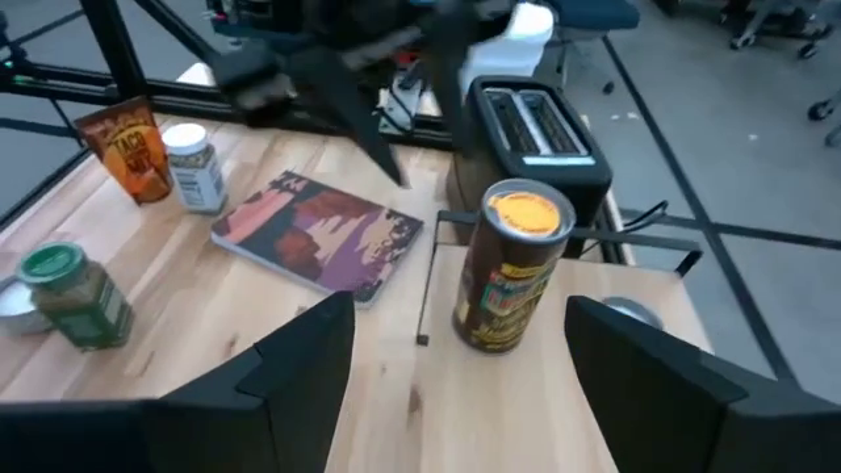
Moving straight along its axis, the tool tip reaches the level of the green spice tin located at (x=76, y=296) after 8.5 in.
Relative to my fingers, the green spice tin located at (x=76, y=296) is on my left.
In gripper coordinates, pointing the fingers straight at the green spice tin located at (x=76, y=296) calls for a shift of 11.8 in to the left and 4.4 in down.
